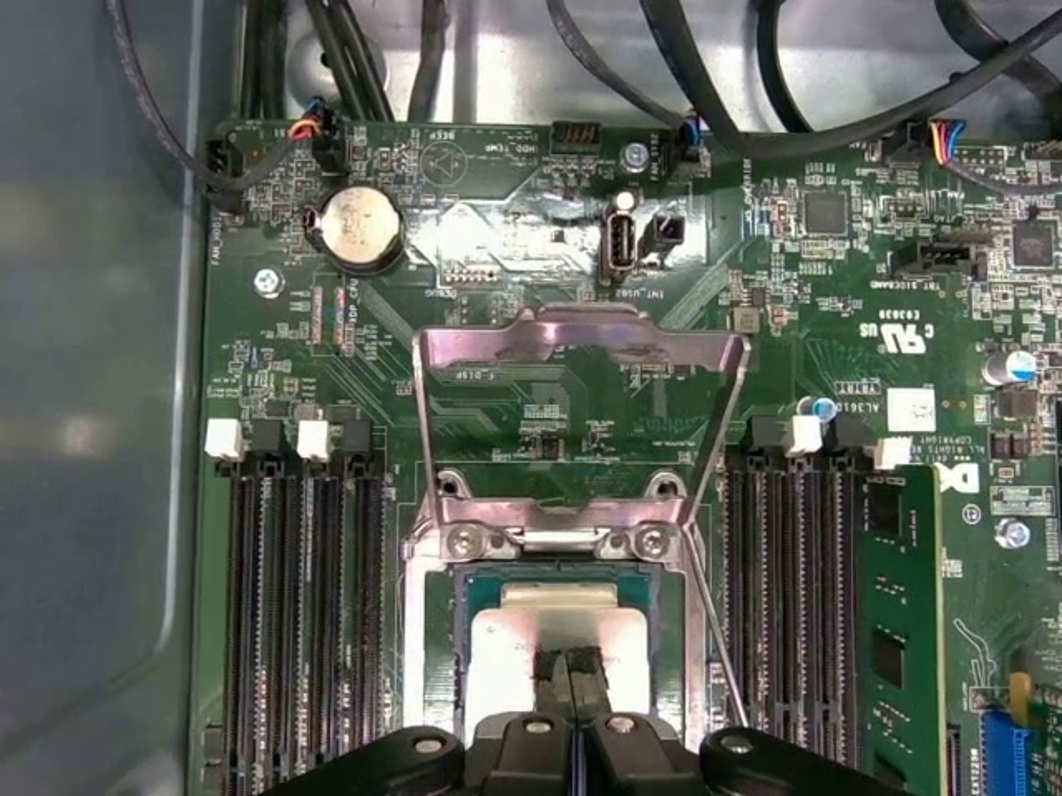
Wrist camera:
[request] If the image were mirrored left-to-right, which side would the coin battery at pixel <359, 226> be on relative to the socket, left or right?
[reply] right
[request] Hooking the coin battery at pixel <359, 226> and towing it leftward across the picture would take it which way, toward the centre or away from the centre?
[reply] away from the centre
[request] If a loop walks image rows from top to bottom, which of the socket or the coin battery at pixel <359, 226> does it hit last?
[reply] the socket
